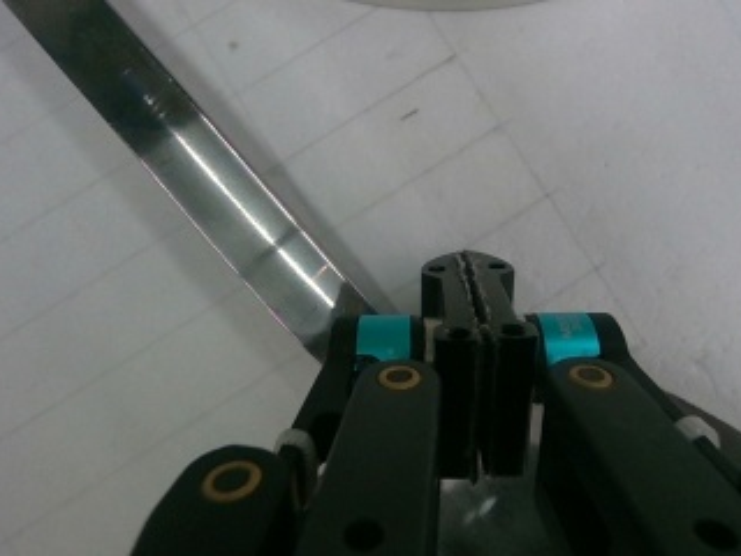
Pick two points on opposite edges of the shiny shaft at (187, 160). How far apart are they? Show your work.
Real span ≈ 1.7 cm
Opposite edges: (160, 184), (219, 132)
Span in the image = √((219 − 160)² + (184 − 132)²) = 79 px
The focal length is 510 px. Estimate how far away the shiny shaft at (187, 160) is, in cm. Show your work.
Distance = focal length × real span / span in the image = 510 × 1.7 / 79 = 11.0 cm
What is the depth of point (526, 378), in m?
0.075
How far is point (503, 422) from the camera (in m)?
0.076
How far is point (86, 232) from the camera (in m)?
0.115
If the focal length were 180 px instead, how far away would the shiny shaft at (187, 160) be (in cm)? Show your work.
Distance = focal length × real span / span in the image = 180 × 1.7 / 79 = 3.9 cm
